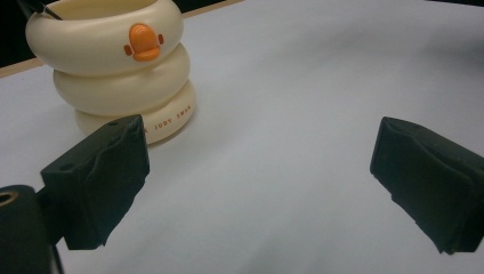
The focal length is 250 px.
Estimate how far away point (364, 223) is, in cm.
14.9
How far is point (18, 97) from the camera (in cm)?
27.6
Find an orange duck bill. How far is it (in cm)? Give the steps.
Pixel: (142, 42)
Edges: (139, 23), (148, 59)
Size in pixels = √((148 − 139)² + (59 − 23)²) = 37 px
Real size ≈ 2.2 cm
Depth = focal length × real size ÷ size in pixels = 250 × 2.2 ÷ 37 = 14.9 cm
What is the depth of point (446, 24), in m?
0.416
